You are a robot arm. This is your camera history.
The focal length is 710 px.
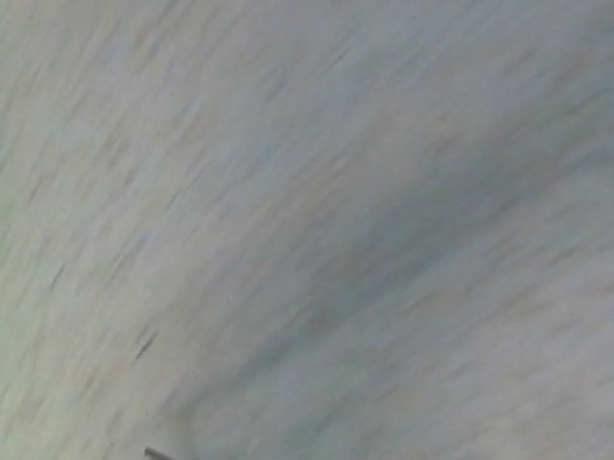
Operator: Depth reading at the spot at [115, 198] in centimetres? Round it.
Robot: 24 cm
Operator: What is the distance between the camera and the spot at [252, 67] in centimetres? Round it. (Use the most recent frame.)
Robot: 24 cm
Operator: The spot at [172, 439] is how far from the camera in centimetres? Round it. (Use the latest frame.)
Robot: 21 cm
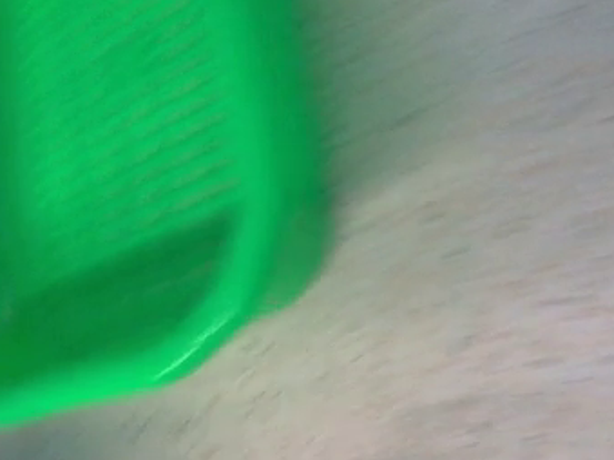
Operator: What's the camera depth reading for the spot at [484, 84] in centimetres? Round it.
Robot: 29 cm
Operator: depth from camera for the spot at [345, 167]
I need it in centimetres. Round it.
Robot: 31 cm
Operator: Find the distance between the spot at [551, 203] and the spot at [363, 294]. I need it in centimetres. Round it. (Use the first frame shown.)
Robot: 6 cm
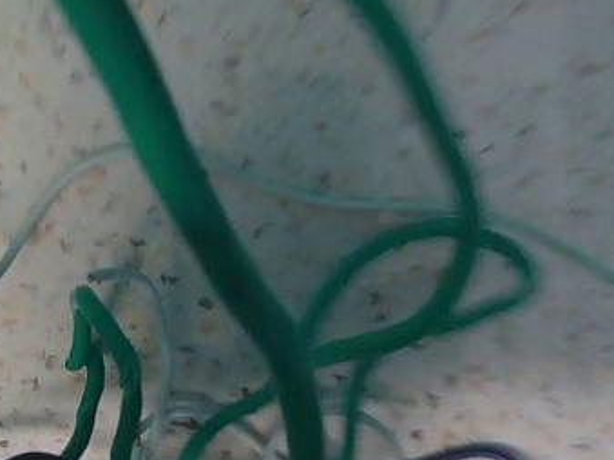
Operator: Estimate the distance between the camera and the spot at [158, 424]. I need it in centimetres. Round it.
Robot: 12 cm
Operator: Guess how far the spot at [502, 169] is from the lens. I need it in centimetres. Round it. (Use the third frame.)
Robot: 12 cm
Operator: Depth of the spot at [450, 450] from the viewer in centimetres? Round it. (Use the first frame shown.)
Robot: 18 cm
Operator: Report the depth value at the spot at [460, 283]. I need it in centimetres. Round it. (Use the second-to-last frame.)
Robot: 28 cm
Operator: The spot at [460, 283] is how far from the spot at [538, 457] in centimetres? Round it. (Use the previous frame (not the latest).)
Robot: 7 cm
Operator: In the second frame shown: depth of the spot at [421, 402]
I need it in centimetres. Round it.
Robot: 28 cm
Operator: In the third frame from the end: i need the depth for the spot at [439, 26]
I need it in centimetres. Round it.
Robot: 22 cm
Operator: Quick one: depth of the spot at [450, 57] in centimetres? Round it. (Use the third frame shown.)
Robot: 12 cm
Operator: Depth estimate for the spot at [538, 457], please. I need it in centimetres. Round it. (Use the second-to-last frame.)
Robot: 25 cm
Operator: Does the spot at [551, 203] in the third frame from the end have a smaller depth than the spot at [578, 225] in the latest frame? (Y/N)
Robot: N
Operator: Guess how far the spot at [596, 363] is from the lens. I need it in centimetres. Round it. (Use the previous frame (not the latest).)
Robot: 25 cm
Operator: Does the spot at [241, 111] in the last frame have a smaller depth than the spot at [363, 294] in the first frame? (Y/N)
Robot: Y
